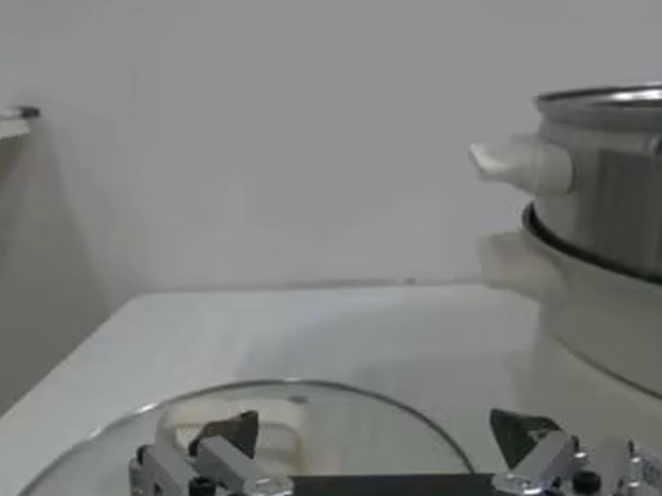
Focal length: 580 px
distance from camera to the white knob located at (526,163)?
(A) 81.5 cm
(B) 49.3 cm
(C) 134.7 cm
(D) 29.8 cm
D
